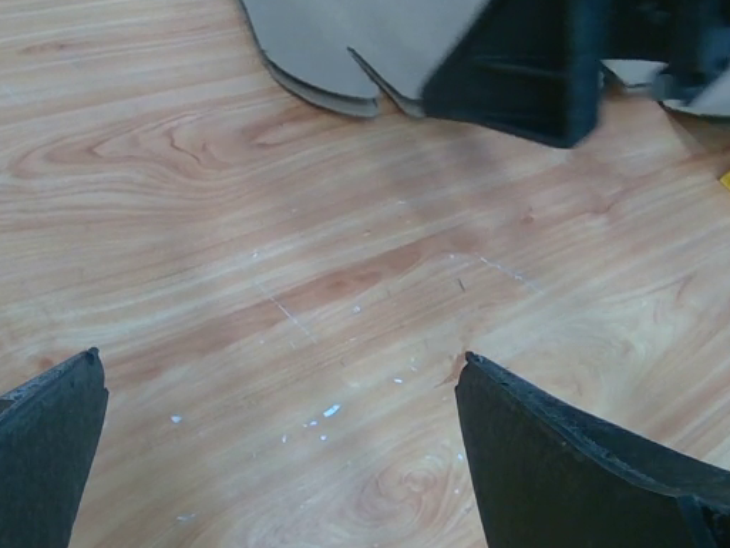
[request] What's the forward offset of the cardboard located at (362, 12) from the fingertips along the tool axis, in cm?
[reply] Looks like 31 cm.
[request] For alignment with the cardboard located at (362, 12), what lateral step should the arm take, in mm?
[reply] 49 mm right.
